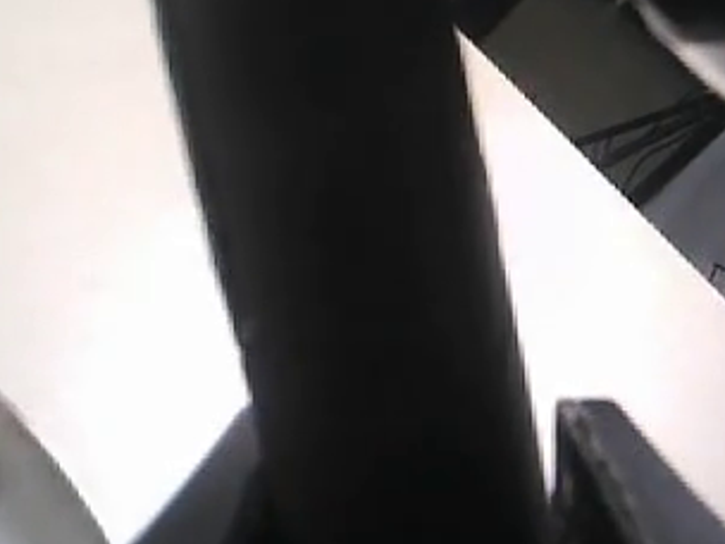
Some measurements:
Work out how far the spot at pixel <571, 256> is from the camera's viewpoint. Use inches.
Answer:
Looks like 26.6 in.
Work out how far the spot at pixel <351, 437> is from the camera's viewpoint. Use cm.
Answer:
I'd say 8.5 cm.
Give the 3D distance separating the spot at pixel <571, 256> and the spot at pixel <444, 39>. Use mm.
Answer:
They're about 604 mm apart.
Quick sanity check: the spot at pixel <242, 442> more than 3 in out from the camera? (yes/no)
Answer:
Yes
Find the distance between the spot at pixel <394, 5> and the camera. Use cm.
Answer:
The spot at pixel <394, 5> sits about 7.8 cm away.
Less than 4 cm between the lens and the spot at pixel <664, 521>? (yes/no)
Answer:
No
